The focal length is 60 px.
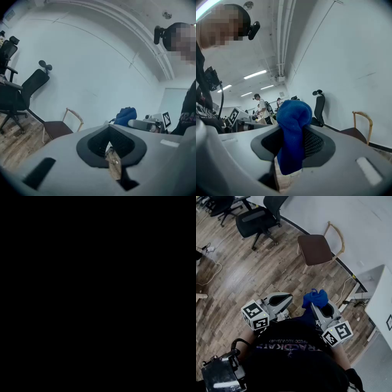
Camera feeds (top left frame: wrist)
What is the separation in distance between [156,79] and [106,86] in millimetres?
1785

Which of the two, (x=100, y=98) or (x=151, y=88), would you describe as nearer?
(x=100, y=98)

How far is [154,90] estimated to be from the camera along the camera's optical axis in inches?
50.39

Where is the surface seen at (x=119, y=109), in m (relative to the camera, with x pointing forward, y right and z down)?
(1.160, 0.457, 0.253)

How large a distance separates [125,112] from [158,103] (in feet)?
7.65

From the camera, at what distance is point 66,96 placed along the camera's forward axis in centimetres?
99.4

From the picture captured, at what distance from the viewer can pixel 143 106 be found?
4.140 feet

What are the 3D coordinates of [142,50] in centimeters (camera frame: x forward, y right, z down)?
(108.0, 124.2, -140.3)

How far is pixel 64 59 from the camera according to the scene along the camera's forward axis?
911 mm

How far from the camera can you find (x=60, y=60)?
90.0 centimetres

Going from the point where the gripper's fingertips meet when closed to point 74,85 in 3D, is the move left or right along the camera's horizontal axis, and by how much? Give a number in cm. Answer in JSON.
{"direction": "left", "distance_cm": 44.3}

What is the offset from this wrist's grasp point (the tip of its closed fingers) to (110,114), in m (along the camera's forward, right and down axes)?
(1.035, 0.218, 0.293)

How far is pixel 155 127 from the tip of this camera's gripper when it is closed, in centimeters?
16.9

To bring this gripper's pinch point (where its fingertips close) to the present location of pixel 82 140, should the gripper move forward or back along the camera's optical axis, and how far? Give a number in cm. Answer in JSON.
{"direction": "back", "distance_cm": 4.6}

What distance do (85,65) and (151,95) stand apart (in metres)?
1.88

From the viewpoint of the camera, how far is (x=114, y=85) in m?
1.09

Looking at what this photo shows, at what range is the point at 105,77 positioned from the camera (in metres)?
1.05

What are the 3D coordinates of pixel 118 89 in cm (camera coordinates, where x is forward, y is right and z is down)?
(111.0, 41.2, -17.6)

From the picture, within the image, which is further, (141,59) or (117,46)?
(141,59)

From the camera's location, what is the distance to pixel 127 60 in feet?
3.49

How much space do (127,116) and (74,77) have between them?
1051mm

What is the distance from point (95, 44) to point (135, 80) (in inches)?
46.39

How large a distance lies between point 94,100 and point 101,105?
0.16 metres

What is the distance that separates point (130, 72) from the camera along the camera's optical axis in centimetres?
110.8
